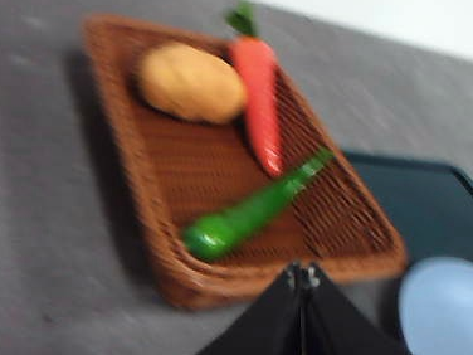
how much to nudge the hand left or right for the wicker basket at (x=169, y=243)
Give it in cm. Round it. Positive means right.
-7

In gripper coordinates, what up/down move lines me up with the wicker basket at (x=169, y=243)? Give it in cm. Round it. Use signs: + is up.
-8

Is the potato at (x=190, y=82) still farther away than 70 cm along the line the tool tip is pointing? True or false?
false

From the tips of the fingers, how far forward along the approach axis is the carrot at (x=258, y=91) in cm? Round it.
39

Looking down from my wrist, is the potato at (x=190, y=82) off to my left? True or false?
true

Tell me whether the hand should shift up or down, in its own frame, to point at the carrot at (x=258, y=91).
down

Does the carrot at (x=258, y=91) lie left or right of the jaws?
left

